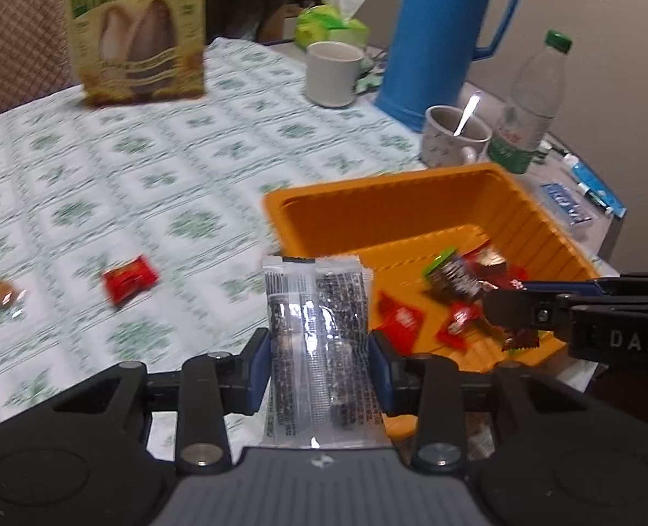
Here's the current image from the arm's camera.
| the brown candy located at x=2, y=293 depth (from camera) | 27 cm. |
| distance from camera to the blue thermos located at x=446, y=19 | 46 cm. |
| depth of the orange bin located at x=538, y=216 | 37 cm. |
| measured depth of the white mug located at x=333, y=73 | 54 cm. |
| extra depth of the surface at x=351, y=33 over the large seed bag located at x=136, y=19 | 26 cm. |
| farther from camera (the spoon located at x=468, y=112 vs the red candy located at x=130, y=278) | The spoon. |
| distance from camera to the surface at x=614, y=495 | 4 cm. |
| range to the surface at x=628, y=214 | 87 cm. |
